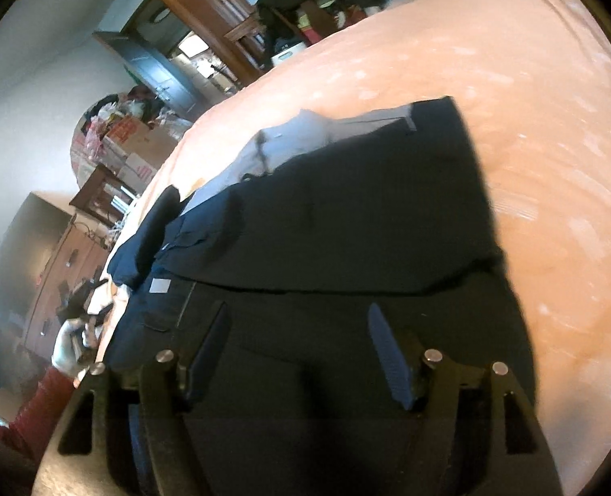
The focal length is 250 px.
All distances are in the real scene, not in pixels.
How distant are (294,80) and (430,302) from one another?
0.730 m

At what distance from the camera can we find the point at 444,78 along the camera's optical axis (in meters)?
0.262

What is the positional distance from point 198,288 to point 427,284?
246mm

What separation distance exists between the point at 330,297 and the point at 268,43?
1.689m

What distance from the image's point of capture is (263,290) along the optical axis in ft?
0.728

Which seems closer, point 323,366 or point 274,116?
point 323,366

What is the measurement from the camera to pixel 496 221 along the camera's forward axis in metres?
0.152

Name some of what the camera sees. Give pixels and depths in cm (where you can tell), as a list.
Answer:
- dark garment (341, 215)
- peach bedspread (543, 170)
- red sleeve (34, 409)
- cardboard boxes (133, 150): 137.3 cm
- small pale label (158, 287)
- pale grey-blue shirt (297, 138)

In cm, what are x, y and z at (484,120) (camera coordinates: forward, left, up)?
(19.6, -20.1, 14.1)

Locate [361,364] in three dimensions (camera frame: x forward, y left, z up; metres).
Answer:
(0.146, -0.037, -0.075)

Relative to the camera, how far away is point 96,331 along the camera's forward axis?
14.64 inches

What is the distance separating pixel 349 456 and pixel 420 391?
8.8 cm

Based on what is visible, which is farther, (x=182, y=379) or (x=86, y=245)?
(x=86, y=245)

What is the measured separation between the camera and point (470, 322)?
0.396 feet

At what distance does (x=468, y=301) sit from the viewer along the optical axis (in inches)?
5.11

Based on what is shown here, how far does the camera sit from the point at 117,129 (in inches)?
51.38

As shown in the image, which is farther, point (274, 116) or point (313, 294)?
point (274, 116)

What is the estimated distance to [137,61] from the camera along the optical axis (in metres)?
1.535
